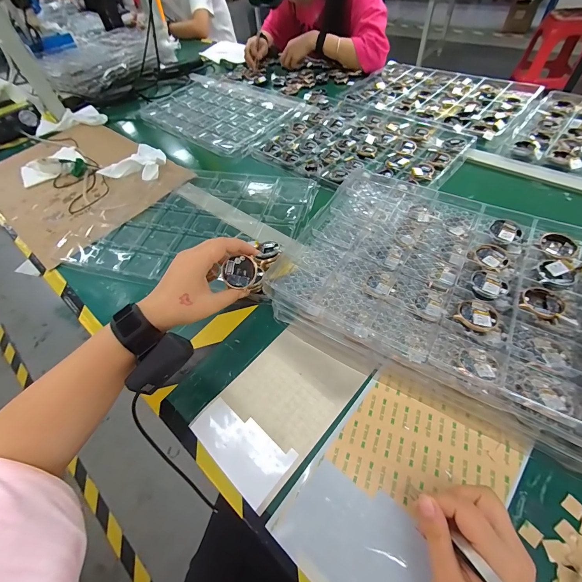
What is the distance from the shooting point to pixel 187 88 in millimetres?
991

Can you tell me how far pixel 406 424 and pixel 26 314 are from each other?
1838 millimetres

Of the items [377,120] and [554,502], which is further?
[377,120]

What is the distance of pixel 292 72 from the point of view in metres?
0.983

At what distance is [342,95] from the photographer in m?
0.831

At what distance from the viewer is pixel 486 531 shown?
0.763 feet

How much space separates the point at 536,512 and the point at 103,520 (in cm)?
120.4

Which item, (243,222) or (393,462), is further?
(243,222)

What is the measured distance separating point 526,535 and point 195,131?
0.994 m

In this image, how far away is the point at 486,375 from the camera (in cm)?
30.8

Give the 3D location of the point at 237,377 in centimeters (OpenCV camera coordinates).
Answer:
(-7.3, 11.7, 39.2)

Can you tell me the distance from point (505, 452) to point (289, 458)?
0.766 feet

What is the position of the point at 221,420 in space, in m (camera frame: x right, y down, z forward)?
(-0.086, 0.161, 0.361)

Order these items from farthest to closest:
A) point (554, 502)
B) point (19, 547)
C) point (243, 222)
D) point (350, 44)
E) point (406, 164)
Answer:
point (350, 44) → point (406, 164) → point (243, 222) → point (554, 502) → point (19, 547)

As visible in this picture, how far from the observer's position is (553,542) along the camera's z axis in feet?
0.887

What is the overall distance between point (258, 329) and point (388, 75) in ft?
3.028

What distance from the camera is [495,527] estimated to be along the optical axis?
235mm

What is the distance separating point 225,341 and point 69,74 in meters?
1.136

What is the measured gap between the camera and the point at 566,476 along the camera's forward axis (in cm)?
29.6

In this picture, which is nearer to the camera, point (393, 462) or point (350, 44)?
point (393, 462)

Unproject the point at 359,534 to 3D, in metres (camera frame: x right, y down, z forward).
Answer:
(0.067, 0.240, 0.287)

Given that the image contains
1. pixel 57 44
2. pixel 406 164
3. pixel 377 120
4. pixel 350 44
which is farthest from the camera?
pixel 57 44

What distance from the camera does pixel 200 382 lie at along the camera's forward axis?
15.48 inches
